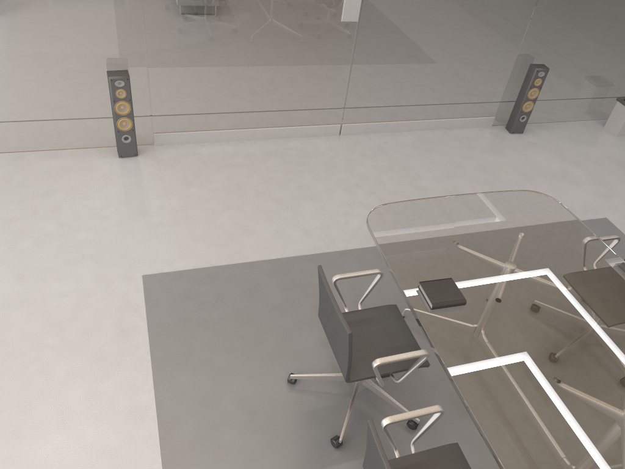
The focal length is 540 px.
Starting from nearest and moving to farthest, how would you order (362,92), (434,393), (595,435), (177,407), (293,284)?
(595,435)
(177,407)
(434,393)
(293,284)
(362,92)

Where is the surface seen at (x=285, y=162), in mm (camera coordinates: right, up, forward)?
(-230, 622, 4695)

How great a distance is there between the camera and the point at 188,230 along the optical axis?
12.7 feet

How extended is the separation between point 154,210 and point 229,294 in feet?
3.33

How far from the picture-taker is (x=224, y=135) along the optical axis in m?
4.80

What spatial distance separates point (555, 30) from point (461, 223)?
123 inches

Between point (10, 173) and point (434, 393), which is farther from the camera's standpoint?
point (10, 173)

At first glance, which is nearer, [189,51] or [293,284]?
[293,284]

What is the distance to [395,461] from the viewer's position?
2.27 metres

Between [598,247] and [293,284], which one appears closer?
[598,247]

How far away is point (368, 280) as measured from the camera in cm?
369

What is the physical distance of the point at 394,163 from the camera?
4898 mm

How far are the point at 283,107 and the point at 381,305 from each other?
2150 millimetres

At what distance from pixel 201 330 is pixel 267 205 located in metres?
1.32

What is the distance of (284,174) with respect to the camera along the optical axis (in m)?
4.56

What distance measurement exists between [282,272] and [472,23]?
2.92m

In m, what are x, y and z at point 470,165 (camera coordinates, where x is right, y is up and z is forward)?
(1.47, 0.64, 5.02)

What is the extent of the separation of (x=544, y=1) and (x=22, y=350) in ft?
16.4

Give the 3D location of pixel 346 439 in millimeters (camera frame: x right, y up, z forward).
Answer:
(174, -1052, 2780)

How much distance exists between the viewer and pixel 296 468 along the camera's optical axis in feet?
8.64

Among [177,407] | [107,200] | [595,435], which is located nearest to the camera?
[595,435]

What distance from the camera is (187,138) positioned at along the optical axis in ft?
15.4

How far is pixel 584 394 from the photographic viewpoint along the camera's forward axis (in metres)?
2.28
